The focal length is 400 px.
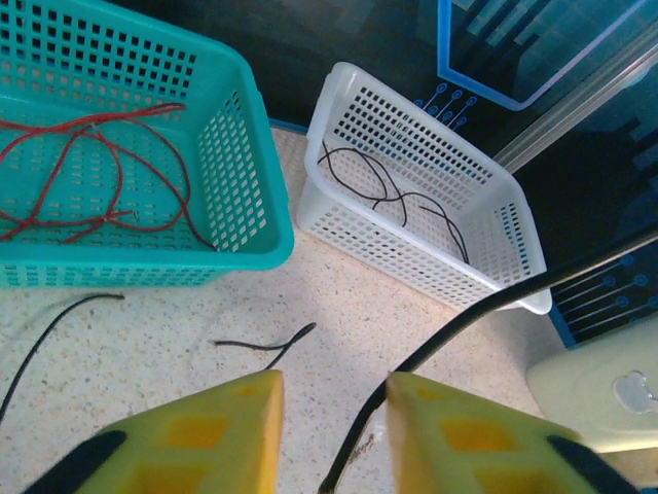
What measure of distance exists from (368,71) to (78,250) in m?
0.459

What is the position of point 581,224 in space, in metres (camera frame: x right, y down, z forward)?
(0.444, -0.038, 0.698)

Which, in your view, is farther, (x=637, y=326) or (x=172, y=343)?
(x=637, y=326)

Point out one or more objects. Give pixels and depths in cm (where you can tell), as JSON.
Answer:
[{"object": "white basket", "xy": [390, 252], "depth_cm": 45.0}, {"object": "black cable", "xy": [482, 309]}, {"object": "teal basket", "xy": [231, 166], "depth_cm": 38.6}]

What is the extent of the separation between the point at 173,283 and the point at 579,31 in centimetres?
65.6

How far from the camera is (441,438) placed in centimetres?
6.3

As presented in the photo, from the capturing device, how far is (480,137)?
2.449ft

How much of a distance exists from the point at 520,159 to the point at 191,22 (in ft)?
2.078

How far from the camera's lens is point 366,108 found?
567mm

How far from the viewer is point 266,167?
13.55 inches

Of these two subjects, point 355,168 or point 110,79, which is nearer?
point 110,79

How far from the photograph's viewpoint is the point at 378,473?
36.4 centimetres

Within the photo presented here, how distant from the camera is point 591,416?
481 mm

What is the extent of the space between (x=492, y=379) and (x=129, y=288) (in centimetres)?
44.1

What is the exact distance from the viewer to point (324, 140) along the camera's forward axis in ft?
1.905

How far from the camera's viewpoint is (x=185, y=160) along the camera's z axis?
0.432 meters

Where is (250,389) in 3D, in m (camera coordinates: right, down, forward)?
(-0.016, 0.029, 0.080)

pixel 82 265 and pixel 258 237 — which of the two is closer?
pixel 82 265
